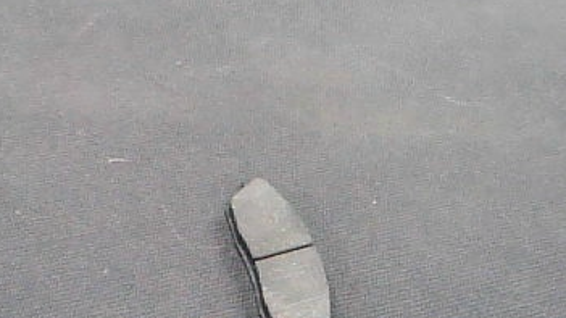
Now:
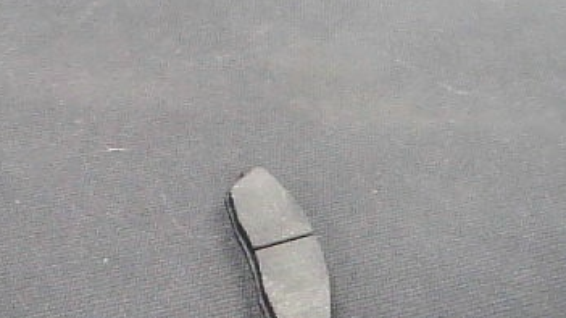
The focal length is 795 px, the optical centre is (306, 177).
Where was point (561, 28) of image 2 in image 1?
[560, 39]
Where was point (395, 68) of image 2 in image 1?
[395, 79]
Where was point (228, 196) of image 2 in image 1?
[227, 206]
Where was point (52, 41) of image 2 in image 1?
[53, 52]
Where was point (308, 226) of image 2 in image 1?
[308, 237]
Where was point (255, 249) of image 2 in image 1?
[255, 259]
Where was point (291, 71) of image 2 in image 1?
[290, 82]
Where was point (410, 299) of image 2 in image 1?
[409, 310]
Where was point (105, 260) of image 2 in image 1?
[105, 271]
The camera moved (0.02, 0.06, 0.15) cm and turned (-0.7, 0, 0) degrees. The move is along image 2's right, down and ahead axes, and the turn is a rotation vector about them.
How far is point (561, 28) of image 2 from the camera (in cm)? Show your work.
Same point in image 1: (560, 39)
Lens distortion: small
Without the rotation = (560, 39) rotated by (0.7, 0, 0) degrees = (561, 29)
Shift in y = 29 - 28 = 1 px, too small to triangulate
Depth ~ 54.1 cm
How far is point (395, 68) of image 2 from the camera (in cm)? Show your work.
Same point in image 1: (395, 79)
Lens distortion: small
Without the rotation = (395, 79) rotated by (0.7, 0, 0) degrees = (395, 69)
Shift in y = 69 - 68 = 1 px, too small to triangulate
Depth ~ 49.7 cm
